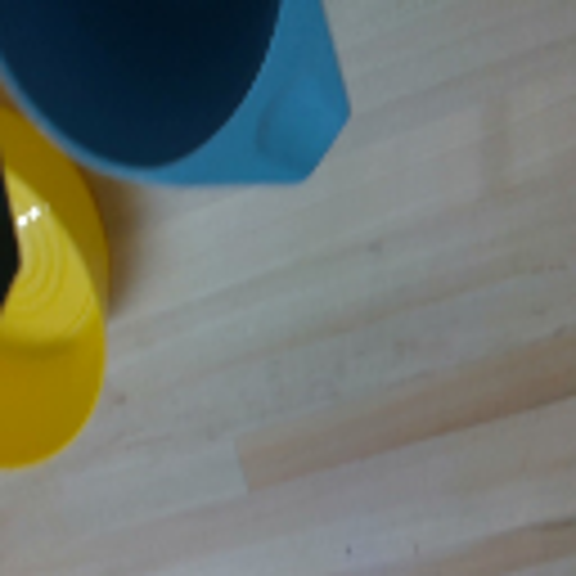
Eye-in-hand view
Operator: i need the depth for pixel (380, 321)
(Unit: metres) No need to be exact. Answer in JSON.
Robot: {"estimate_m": 0.29}
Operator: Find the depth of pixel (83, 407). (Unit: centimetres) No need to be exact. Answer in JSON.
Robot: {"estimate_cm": 27}
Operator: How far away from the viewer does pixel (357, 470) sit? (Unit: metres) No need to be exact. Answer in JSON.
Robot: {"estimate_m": 0.34}
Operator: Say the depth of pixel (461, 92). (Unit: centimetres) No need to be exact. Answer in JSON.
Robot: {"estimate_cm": 24}
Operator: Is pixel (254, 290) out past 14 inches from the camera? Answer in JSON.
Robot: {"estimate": false}
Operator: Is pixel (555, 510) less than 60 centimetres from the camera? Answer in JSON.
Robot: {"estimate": true}
